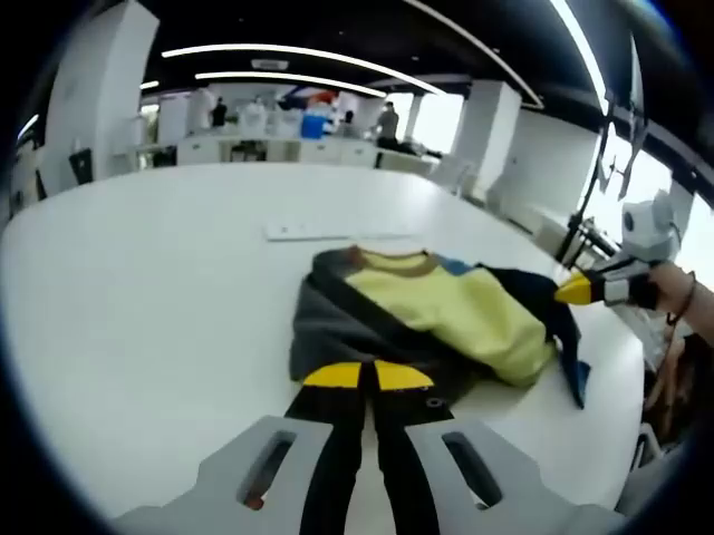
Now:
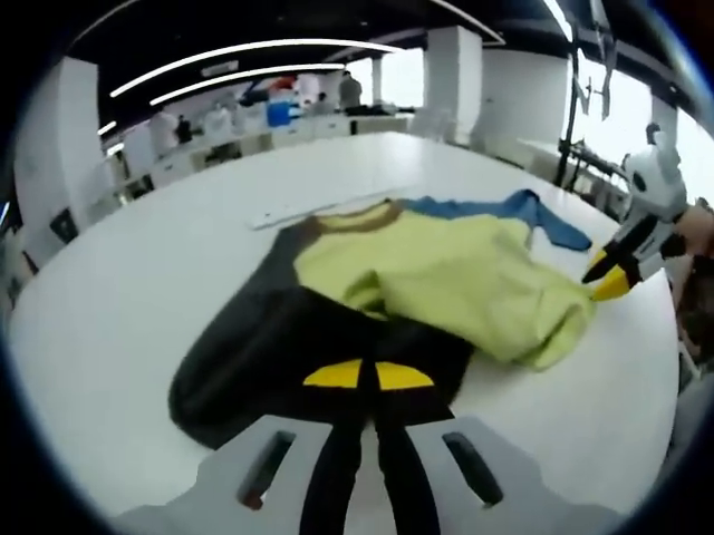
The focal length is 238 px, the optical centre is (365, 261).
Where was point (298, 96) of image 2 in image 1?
[335, 113]
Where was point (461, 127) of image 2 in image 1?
[481, 182]
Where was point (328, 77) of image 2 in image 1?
[368, 102]
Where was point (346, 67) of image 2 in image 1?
[387, 97]
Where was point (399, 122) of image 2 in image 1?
[424, 164]
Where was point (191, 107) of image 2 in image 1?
[232, 93]
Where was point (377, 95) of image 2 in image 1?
[409, 132]
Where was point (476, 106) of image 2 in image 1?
[501, 164]
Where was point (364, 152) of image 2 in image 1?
[384, 188]
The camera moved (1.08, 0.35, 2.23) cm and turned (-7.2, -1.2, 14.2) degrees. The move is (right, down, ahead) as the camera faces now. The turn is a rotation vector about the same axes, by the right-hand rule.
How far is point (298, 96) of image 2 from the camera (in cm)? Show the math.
Match in image 1: (335, 113)
Lens distortion: too large to triangulate
Depth ≈ 475.7 cm
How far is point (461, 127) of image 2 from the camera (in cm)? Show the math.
Match in image 1: (481, 182)
Lens distortion: too large to triangulate
Depth ≈ 341.3 cm
